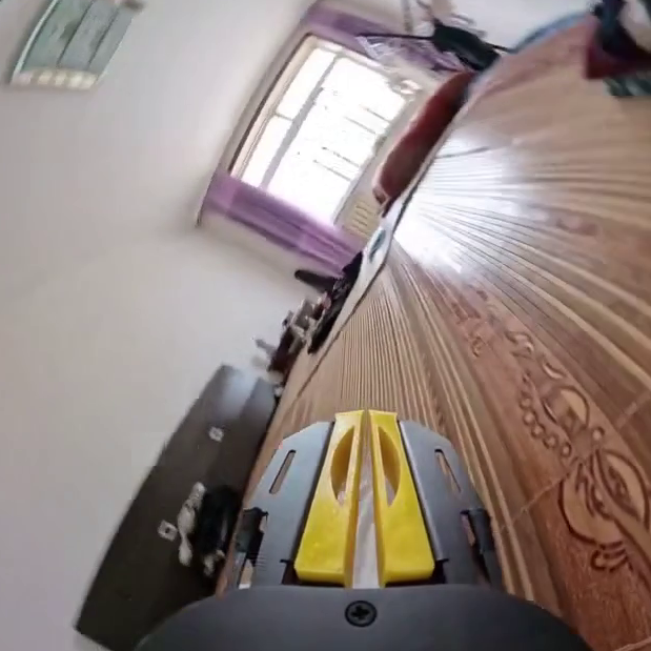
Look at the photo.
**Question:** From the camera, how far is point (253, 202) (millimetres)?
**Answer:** 3959 millimetres

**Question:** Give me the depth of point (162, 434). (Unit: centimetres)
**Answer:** 172.4 centimetres

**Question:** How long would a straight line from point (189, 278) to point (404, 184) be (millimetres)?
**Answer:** 2796 millimetres

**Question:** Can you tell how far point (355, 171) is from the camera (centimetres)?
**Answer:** 389.2 centimetres

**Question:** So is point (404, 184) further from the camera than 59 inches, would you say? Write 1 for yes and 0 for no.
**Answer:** 0

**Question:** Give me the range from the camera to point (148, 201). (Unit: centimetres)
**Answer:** 298.6 centimetres

